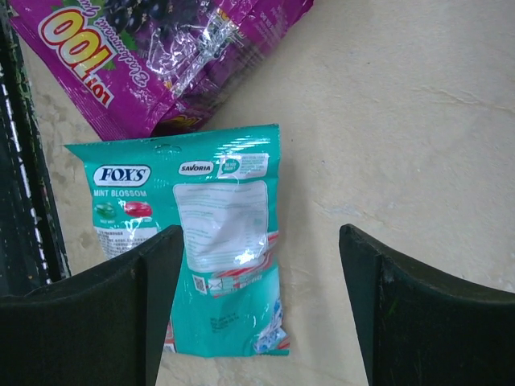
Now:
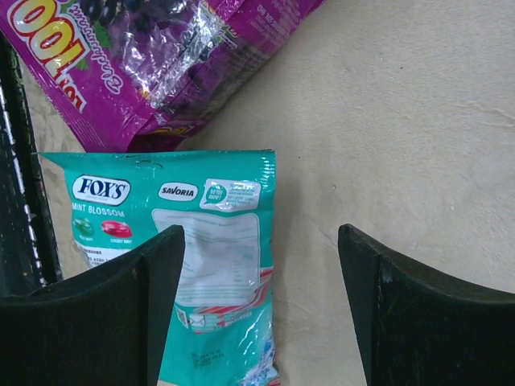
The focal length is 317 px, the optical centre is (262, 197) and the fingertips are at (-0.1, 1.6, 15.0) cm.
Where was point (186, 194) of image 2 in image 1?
[203, 169]
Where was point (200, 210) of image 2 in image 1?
[217, 181]
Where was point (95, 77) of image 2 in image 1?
[122, 75]
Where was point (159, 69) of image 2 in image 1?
[181, 65]
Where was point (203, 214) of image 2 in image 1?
[220, 184]
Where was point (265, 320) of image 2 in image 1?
[273, 282]
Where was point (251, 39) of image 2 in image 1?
[254, 40]
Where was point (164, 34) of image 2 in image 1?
[185, 37]
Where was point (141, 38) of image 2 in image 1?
[163, 41]
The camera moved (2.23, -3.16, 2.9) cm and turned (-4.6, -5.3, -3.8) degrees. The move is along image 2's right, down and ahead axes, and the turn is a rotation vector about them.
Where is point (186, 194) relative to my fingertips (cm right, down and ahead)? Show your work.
In image 1: (203, 169)
Lens distortion: small
Without the rotation = (203, 169) rotated by (4.6, 5.3, 3.8) degrees = (235, 141)
Parallax in y = 141 - 194 = -53 px
Pixels from centre = 141 - 197 = -56 px
Depth = (focal length × move down - pixels from centre × move ahead) / parallax = (317 × (-3.16) - (-56) × 2.9) / (-53) = (-1001.72 - (-162.4)) / (-53) = -839.32 / (-53) = 15.8 cm
Right of the camera = (x - centre x) × depth / focal length = (186 - 262) × 15.8 / 317 = -3.8 cm
Down from the camera = (y - centre y) × depth / focal length = (194 - 197) × 15.8 / 317 = -0.1 cm
From the fingertips = (right, down, depth) - fingertips = (-3.8, -0.1, 15.8) - (-0.1, 1.6, 15.0) = (-3.7, -1.7, 0.8) cm
Would closing now pinch that exact spot? no
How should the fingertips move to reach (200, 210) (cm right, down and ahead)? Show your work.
In image 1: (217, 181)
Lens distortion: small
Without the rotation = (217, 181) rotated by (4.6, 5.3, 3.8) degrees = (248, 154)
Parallax in y = 154 - 210 = -56 px
Pixels from centre = 154 - 197 = -43 px
Depth = (focal length × move down - pixels from centre × move ahead) / parallax = (317 × (-3.16) - (-43) × 2.9) / (-56) = (-1001.72 - (-124.7)) / (-56) = -877.02 / (-56) = 15.7 cm
Right of the camera = (x - centre x) × depth / focal length = (200 - 262) × 15.7 / 317 = -3.1 cm
Down from the camera = (y - centre y) × depth / focal length = (210 - 197) × 15.7 / 317 = 0.6 cm
From the fingertips = (right, down, depth) - fingertips = (-3.1, 0.6, 15.7) - (-0.1, 1.6, 15.0) = (-3.0, -1.0, 0.7) cm
Would closing now pinch that exact spot? maybe
